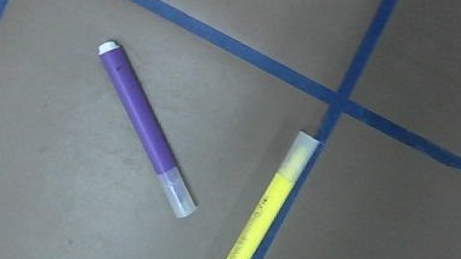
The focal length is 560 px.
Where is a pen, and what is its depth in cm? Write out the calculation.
Position in the image: (114, 60)
Edge pixels: (106, 41), (189, 215)
Size in pixels = sqrt((189 - 106)^2 + (215 - 41)^2) = 193 px
Actual size ≈ 13.2 cm
Distance from the camera = focal length * actual size / size in pixels = 560 * 13.2 / 193 = 38.3 cm
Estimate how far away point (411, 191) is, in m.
0.400
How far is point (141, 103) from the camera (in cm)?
38.4
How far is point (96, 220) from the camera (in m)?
0.404
